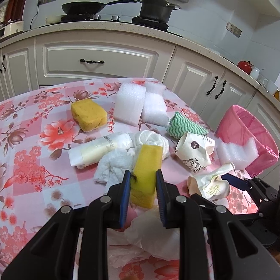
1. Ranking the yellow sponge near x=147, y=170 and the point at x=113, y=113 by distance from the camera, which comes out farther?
the point at x=113, y=113
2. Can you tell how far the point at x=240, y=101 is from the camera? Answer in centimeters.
roughly 64.3cm
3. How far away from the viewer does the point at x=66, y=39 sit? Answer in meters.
roughly 0.426m
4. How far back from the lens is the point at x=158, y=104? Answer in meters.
roughly 0.281m
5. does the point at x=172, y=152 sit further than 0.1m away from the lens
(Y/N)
Y
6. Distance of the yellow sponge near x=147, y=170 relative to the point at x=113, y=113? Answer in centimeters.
roughly 15.6cm
